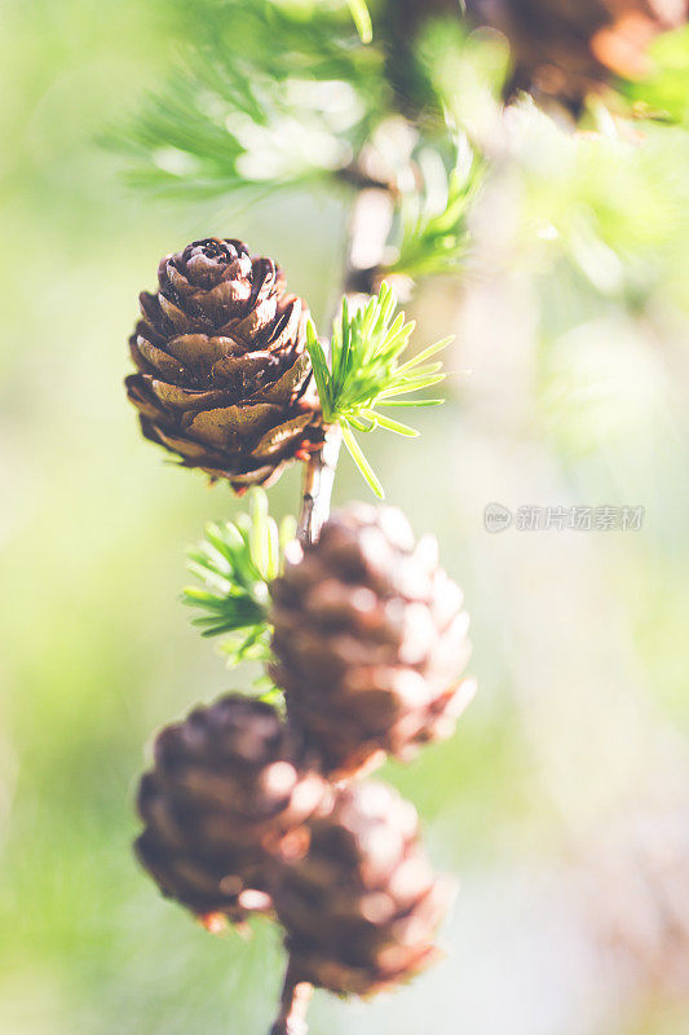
the pine cone at (370, 642) distance from lens: 13.5 centimeters
measured depth of the spot at pixel (420, 606): 13.8 centimeters
Euclidean the pine cone at (370, 642)–the spot at pixel (420, 606): 0.8 centimeters
the spot at pixel (175, 788) → the spot at pixel (344, 673) length: 2.5 centimeters
the spot at pixel (344, 673) distance to camera: 13.3 centimeters
range to the spot at pixel (175, 788): 13.7 centimeters
